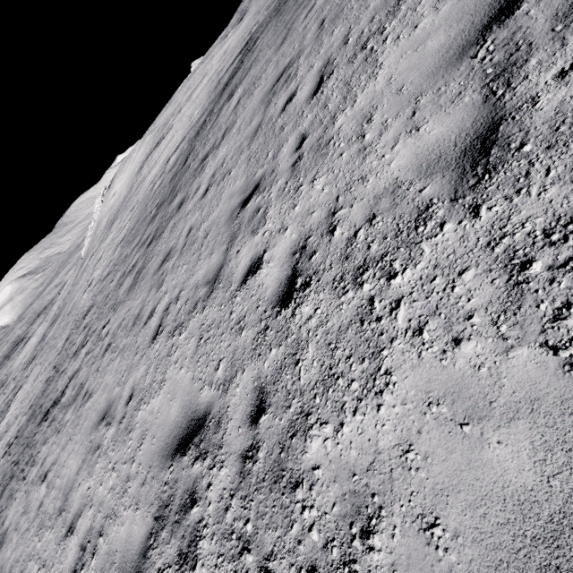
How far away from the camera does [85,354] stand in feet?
37.1

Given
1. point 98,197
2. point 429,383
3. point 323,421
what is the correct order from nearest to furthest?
point 429,383, point 323,421, point 98,197

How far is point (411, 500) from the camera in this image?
1751 mm

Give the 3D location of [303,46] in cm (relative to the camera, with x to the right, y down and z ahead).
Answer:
(41, -589, 702)

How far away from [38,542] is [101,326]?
21.8 feet

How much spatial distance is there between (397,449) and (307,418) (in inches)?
32.9

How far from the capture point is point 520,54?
7.99 feet

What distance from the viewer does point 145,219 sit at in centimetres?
1413

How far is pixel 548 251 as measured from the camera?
1756 millimetres

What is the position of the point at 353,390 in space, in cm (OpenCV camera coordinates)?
(54, 85, 232)

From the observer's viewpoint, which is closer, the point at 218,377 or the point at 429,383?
the point at 429,383

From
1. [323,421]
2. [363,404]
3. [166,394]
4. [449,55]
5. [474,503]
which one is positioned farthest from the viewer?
[166,394]

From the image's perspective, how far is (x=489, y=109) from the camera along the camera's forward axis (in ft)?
8.02

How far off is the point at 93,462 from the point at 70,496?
1022 mm

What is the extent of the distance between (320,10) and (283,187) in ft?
19.8

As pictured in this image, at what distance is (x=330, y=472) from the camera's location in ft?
7.17

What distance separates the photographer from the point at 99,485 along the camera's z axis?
515 cm

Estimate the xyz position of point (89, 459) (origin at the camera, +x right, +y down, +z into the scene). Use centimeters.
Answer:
(-419, 368, 608)

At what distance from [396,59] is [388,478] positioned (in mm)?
4681

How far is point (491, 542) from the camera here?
144 centimetres

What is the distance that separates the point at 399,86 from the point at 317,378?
11.6ft

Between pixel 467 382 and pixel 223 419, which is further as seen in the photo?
pixel 223 419

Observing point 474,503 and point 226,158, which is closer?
point 474,503
